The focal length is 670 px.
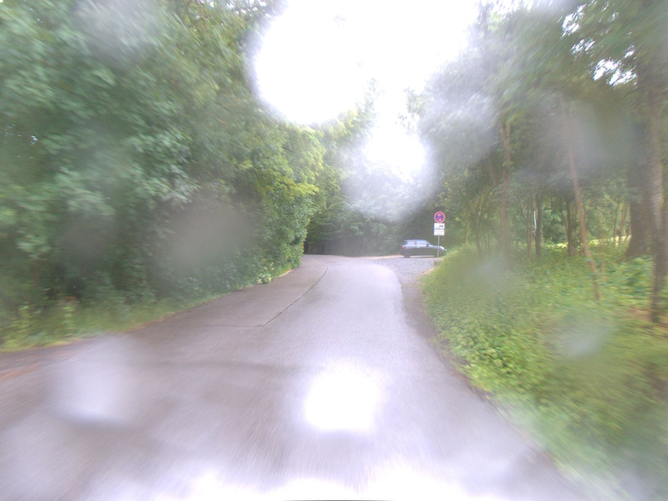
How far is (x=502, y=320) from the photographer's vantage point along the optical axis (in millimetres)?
11409

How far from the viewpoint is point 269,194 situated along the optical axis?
24678mm

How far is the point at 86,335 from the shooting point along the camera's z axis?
12.0 metres

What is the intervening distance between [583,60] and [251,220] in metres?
18.1

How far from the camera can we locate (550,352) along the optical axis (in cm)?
927

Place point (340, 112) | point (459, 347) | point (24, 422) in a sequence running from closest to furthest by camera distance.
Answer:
1. point (24, 422)
2. point (459, 347)
3. point (340, 112)

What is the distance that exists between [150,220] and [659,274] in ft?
34.4

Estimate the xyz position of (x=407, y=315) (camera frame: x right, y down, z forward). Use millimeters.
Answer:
(1764, 1491, 16278)

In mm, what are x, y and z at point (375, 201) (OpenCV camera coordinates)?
(4356, -4884, 70888)

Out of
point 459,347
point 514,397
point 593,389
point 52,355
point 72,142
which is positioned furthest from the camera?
point 459,347

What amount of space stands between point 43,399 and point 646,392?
620 centimetres

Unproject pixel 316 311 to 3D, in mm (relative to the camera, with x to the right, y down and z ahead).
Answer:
(-439, 1414, 16505)

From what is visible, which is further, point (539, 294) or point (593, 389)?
point (539, 294)

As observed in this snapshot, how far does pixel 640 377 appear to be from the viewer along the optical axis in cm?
692

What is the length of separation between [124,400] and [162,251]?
932cm

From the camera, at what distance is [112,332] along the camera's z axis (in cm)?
1235

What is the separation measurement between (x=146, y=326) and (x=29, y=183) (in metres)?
3.51

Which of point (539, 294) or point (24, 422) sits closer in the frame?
point (24, 422)

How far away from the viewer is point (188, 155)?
14.8 meters

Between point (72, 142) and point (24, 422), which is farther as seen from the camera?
point (72, 142)

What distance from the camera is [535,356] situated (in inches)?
336

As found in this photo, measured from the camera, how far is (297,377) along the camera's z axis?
8.44 meters

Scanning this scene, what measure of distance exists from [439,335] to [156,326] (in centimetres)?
596
